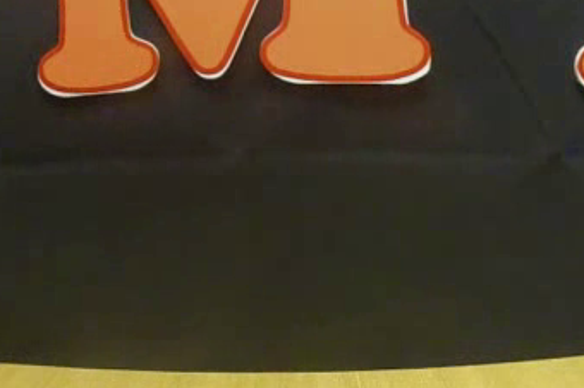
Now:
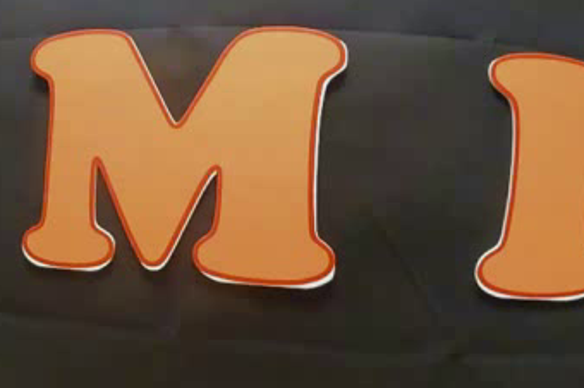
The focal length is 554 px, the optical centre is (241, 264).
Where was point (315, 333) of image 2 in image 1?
[409, 138]
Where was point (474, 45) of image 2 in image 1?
out of view
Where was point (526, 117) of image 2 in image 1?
out of view
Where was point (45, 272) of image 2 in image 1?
[71, 102]
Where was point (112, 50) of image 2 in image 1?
out of view
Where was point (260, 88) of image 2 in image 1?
out of view
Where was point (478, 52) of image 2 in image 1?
out of view
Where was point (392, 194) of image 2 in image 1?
out of view
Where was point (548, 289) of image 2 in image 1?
out of view
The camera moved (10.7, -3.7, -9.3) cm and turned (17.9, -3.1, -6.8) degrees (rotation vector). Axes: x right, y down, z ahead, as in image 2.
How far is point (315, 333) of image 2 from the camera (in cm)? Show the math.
Same point in image 1: (409, 138)
Lens distortion: too large to triangulate
Depth ≈ 56.7 cm
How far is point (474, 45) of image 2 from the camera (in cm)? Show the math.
Same point in image 1: out of view, so can't triangulate
Depth ≈ 50.2 cm
